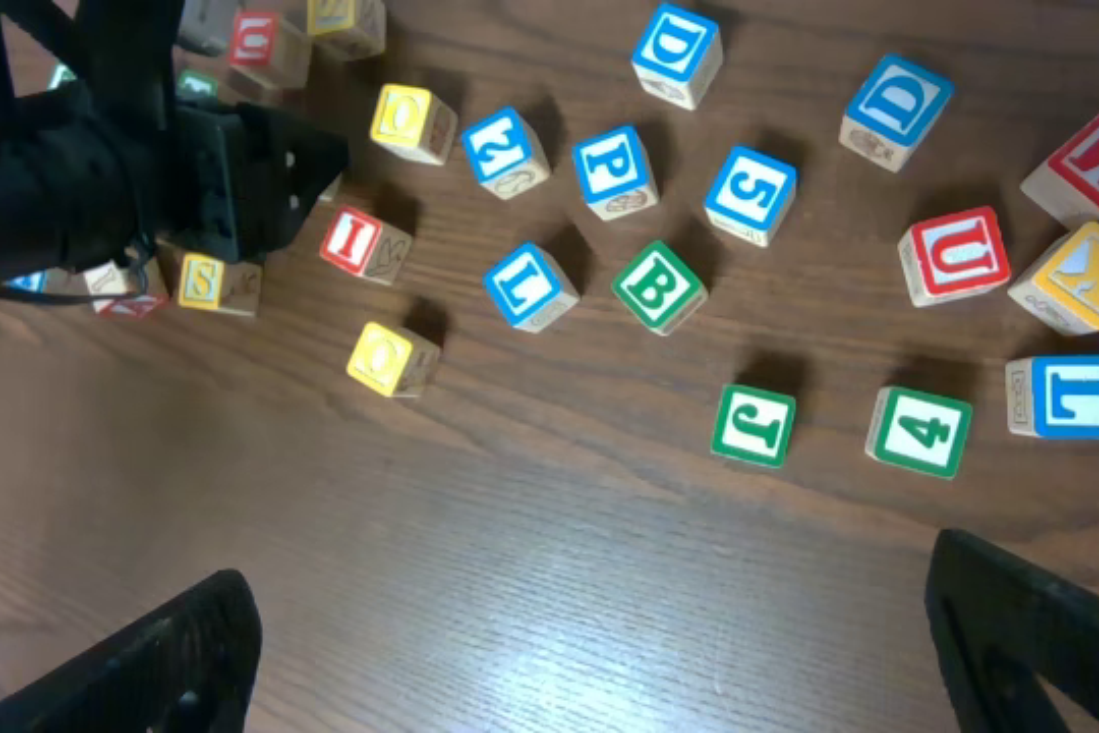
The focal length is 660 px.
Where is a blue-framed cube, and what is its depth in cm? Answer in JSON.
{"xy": [1075, 398], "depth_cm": 24.1}
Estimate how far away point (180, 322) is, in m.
0.413
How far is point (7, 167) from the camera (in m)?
0.227
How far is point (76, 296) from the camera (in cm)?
42.3
